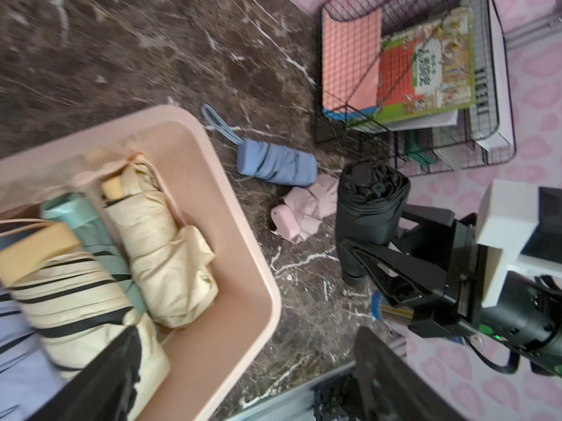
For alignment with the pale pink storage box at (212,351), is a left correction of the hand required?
Yes.
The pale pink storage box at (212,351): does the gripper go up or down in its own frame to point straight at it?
Down.
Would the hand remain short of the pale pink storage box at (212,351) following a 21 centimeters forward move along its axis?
No.
